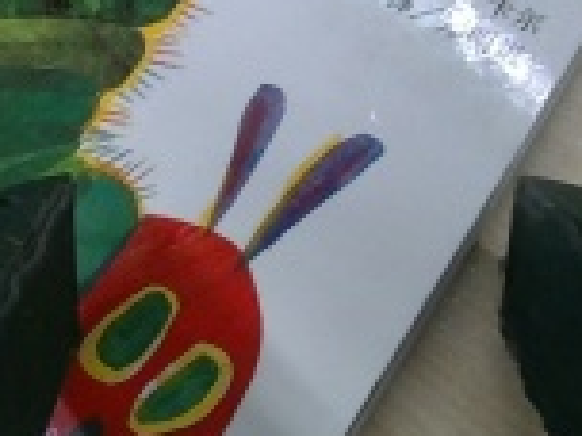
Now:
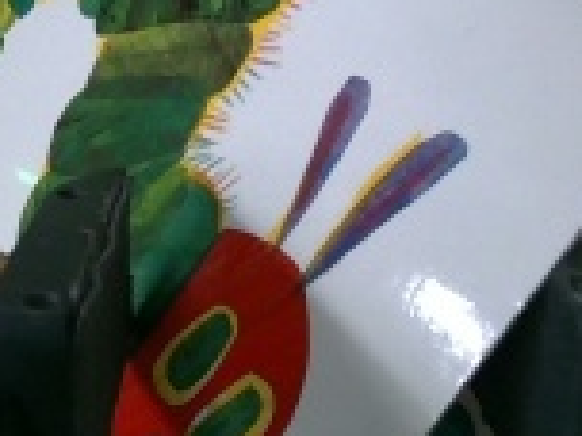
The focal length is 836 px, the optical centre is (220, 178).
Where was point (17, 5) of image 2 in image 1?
out of view
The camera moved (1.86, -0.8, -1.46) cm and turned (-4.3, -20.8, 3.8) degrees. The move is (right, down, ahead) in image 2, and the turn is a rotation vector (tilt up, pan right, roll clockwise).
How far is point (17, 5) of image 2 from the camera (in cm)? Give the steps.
Match in image 1: out of view, so can't triangulate
Estimated depth ≈ 17.1 cm
